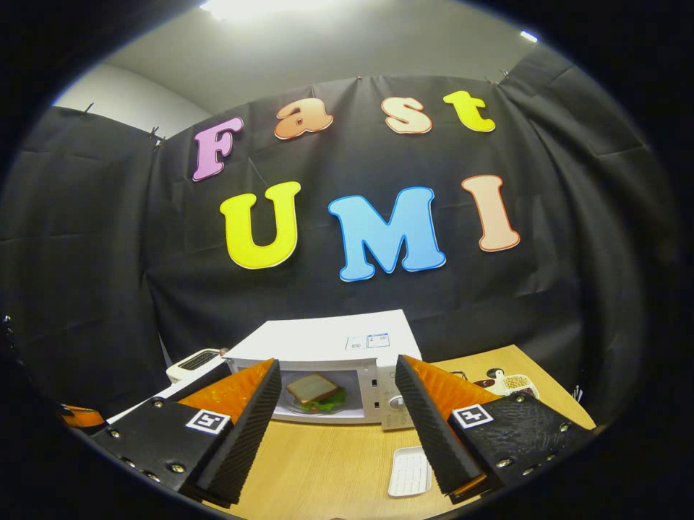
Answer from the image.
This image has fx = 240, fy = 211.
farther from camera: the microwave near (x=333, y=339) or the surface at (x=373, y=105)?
the surface at (x=373, y=105)
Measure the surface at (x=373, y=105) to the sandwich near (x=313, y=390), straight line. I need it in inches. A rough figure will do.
43in
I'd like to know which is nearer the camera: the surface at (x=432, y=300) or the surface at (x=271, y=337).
the surface at (x=271, y=337)
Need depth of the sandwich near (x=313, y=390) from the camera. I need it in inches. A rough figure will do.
18in
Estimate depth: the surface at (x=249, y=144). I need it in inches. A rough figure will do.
30in
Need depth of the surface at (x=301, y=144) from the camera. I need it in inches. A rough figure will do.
29in
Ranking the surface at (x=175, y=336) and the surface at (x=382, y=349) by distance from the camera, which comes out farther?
the surface at (x=175, y=336)
